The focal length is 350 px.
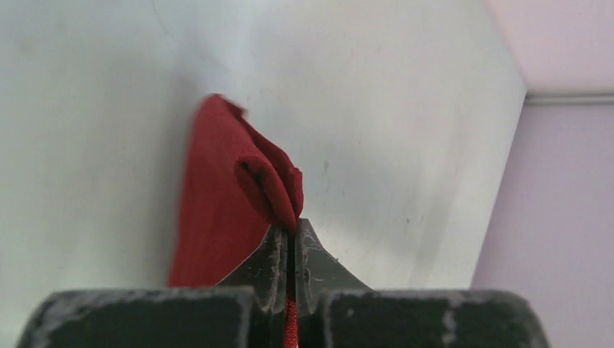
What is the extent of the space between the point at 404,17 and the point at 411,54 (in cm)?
5.7

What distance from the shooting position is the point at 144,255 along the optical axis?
33.0 centimetres

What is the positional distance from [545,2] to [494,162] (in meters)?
0.349

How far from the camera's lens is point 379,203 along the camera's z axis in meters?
0.570

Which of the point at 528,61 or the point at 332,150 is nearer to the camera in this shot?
the point at 332,150

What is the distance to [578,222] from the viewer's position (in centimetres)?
80.0

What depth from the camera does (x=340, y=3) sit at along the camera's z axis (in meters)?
0.460

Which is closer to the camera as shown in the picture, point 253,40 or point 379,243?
point 253,40

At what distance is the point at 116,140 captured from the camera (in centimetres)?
30.3

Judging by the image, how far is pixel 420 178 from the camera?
2.107 ft

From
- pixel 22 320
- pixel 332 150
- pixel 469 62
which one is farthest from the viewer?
pixel 469 62

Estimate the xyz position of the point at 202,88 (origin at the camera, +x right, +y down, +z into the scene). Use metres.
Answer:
(-0.104, -0.084, 0.350)

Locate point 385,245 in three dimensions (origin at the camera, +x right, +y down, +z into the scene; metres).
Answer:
(0.132, 0.120, 0.597)

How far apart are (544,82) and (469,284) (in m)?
0.524

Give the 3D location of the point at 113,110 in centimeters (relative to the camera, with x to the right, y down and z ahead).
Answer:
(-16.6, -5.5, 29.8)

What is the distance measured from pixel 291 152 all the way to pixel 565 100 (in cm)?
81.8

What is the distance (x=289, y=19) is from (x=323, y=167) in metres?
0.187

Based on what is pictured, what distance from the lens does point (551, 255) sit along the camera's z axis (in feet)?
2.659

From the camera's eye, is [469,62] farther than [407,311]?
Yes

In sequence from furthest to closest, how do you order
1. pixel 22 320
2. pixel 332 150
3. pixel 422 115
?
pixel 422 115
pixel 332 150
pixel 22 320

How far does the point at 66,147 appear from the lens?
0.278 meters

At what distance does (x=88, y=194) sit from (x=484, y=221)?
84.9cm

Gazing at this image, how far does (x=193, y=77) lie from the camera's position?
343 mm
